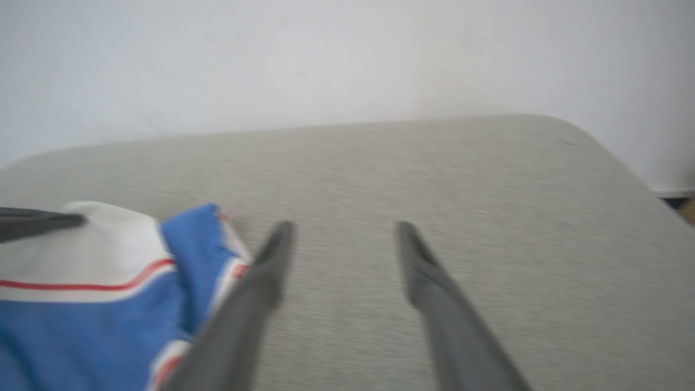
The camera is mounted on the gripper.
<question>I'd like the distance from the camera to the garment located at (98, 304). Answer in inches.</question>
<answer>7.9 inches</answer>
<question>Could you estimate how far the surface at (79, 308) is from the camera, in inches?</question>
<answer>7.8 inches</answer>
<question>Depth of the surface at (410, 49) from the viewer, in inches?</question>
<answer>18.5 inches</answer>
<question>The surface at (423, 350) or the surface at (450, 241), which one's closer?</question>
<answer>the surface at (423, 350)</answer>
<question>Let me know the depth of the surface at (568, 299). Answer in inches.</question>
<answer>7.3 inches</answer>
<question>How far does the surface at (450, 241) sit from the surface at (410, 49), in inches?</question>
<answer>15.1 inches</answer>
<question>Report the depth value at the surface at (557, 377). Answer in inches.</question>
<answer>6.1 inches</answer>
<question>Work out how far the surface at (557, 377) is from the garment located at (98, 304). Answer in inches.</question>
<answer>12.8 inches</answer>
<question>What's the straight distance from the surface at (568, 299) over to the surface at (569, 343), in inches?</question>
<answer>1.3 inches</answer>
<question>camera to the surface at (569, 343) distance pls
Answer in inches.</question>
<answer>6.5 inches</answer>
